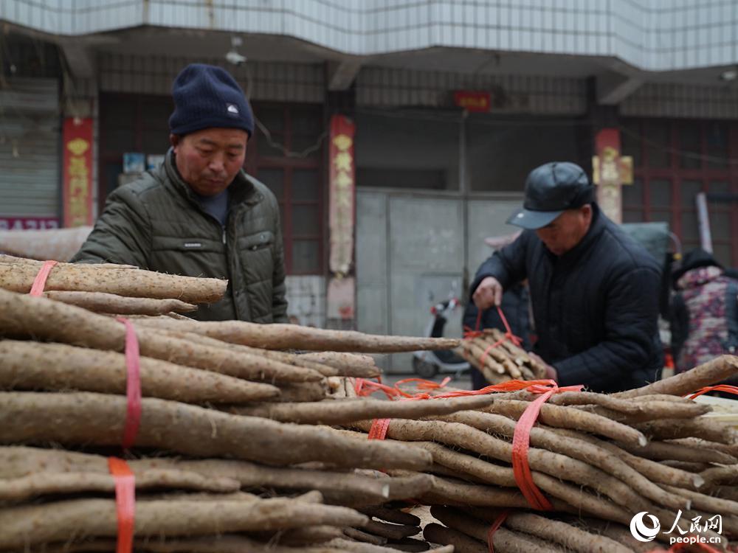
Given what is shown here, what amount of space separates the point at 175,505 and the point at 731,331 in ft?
18.7

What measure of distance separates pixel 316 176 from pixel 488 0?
10.9 ft

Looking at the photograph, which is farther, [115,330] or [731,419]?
[731,419]

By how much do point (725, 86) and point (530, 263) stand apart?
915cm

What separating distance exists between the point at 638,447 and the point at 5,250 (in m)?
4.79

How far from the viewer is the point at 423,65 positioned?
998 centimetres

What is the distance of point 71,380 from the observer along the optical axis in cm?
119

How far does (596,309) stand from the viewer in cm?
325

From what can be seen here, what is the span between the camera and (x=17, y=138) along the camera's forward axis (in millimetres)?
9094

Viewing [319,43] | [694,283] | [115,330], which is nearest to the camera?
[115,330]

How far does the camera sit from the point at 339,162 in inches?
392

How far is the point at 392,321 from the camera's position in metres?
10.4

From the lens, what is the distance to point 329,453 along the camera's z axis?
132 cm

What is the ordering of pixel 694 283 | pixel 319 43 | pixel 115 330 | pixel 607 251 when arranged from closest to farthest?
1. pixel 115 330
2. pixel 607 251
3. pixel 694 283
4. pixel 319 43

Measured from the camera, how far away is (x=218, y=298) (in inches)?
66.5

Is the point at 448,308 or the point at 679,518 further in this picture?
the point at 448,308

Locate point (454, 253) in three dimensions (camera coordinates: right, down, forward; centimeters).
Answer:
(133, -36, 1074)

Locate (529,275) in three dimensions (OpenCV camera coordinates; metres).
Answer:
(0.86, -0.01, 3.74)

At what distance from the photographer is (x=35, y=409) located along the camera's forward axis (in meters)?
1.15

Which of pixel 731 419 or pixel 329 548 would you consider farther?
pixel 731 419

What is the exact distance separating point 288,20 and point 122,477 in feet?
26.5

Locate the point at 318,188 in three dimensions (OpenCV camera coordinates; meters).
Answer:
(-0.74, -1.29, 10.14)

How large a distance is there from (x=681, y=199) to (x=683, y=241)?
0.68 meters
